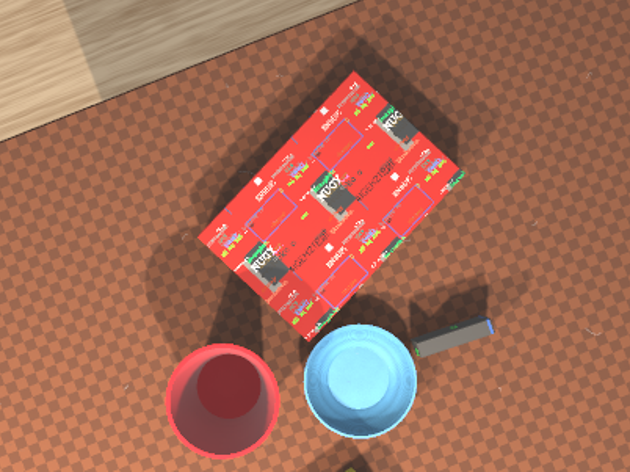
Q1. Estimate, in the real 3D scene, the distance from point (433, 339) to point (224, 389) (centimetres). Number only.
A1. 16.9

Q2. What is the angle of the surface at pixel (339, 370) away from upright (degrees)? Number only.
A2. 89

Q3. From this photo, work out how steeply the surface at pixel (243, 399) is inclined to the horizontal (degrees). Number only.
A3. 0

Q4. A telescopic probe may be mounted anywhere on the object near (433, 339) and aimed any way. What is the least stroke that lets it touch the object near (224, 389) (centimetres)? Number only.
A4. 11.4

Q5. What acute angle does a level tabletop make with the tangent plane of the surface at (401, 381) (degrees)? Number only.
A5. 45

